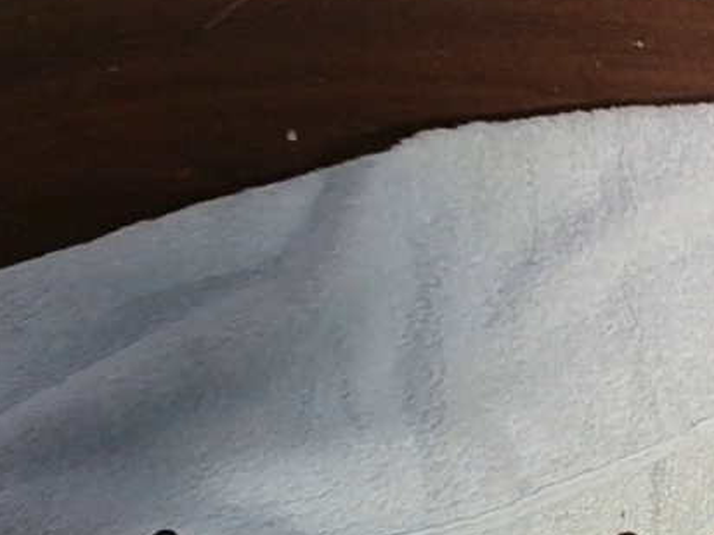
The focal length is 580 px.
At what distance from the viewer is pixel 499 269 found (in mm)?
200

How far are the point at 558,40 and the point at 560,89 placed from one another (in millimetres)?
23

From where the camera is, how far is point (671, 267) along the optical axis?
0.696ft

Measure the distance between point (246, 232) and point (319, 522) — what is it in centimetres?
9.9

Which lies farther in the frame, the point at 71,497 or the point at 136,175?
the point at 136,175

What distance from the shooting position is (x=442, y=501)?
0.619 feet

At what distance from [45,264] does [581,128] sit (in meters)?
0.20

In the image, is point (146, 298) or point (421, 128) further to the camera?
point (421, 128)

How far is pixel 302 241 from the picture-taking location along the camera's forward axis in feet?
0.62

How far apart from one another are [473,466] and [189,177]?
0.14 meters

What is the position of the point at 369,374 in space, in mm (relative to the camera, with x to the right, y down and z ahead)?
(4, 35, 189)

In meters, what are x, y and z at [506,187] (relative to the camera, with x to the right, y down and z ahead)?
(0.053, -0.029, 0.202)

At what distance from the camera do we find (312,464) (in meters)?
0.18

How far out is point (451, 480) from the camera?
19.0 cm

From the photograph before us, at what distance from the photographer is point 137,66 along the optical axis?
0.19m

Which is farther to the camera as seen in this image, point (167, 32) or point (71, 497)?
point (167, 32)

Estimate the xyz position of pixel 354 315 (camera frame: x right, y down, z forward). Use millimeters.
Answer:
(-1, 16, 190)

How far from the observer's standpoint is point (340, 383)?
18.7 cm

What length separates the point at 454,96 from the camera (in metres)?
0.21

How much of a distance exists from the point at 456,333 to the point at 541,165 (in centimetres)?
7.0

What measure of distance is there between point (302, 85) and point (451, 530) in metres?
0.17
